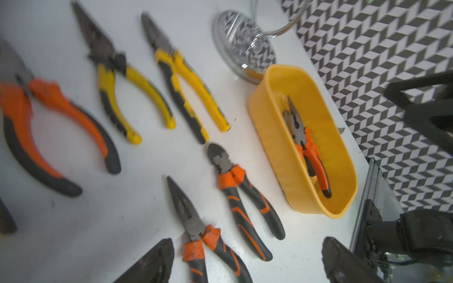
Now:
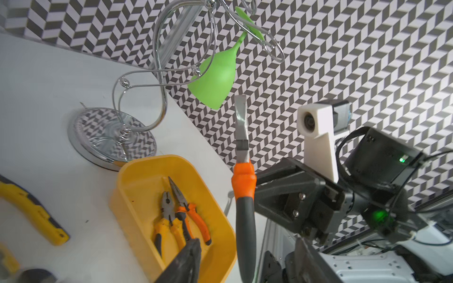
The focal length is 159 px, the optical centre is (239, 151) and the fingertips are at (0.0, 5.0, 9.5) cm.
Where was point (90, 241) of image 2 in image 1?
[239, 136]
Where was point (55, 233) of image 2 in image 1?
[222, 120]
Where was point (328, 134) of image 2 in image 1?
out of view
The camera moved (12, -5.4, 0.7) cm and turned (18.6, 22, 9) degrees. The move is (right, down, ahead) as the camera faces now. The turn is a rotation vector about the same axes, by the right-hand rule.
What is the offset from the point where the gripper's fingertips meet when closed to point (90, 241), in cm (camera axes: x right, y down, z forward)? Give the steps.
Same point in image 1: (239, 136)
Lens distortion: small
Corrected for the turn = (239, 136) rotated by (-18.6, -22, -9) degrees = (175, 195)
Parallax in x = 175 - 90 = 85 px
Pixels from centre = 175 - 239 = -64 px
Depth = (focal length * move right - pixels from centre * move ahead) / parallax = (159 * 12 - (-64) * 0.7) / 85 = (1908 - (-44.8)) / 85 = 1952.8 / 85 = 23.0 cm
Right of the camera: about -21.8 cm
Down from the camera: about 12.3 cm
Offset = (right, down, depth) - fingertips = (-21.8, 12.3, 23.0) - (0.0, 5.0, 9.5) = (-21.8, 7.3, 13.5) cm
Between the fingers? no
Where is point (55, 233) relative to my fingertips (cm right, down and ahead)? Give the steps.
Same point in image 1: (222, 120)
Lens distortion: small
Corrected for the turn = (222, 120) rotated by (-18.6, -22, -9) degrees = (153, 181)
Parallax in x = 153 - 55 = 98 px
Pixels from centre = 153 - 239 = -86 px
Depth = (focal length * move right - pixels from centre * move ahead) / parallax = (159 * 12 - (-86) * 0.7) / 98 = (1908 - (-60.2)) / 98 = 1968.2 / 98 = 20.1 cm
Right of the camera: about -23.5 cm
Down from the camera: about 9.6 cm
Offset = (right, down, depth) - fingertips = (-23.5, 9.6, 20.1) - (0.0, 5.0, 9.5) = (-23.5, 4.6, 10.6) cm
Between the fingers? no
